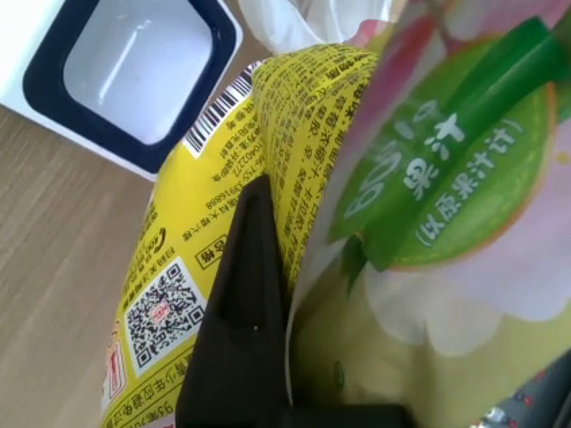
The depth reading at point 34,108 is 0.186 metres.
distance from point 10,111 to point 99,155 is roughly 0.054 metres
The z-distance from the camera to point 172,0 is 0.229 metres.
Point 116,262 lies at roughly 0.293 metres from the camera.
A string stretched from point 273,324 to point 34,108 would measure 0.167 metres.
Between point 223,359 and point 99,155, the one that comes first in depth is point 223,359.
